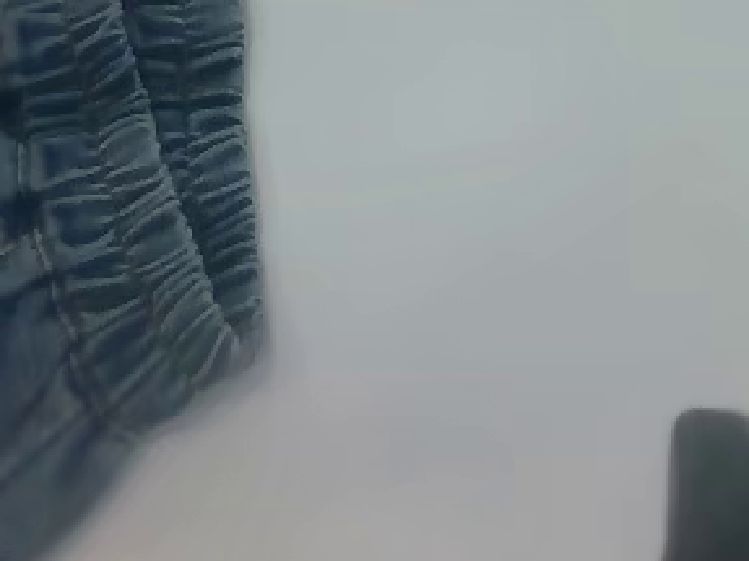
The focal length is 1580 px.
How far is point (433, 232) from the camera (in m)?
0.466
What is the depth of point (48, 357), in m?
0.442
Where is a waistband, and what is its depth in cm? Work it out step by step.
Pixel: (152, 84)
Endpoints: (20, 102), (241, 94)
Size in the image = sqrt((241 - 20)**2 + (102 - 94)**2) = 221 px
True size ~ 6.7 cm
Depth = focal length * true size / size in the image = 1580 * 6.7 / 221 = 47.9 cm
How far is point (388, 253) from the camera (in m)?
0.464
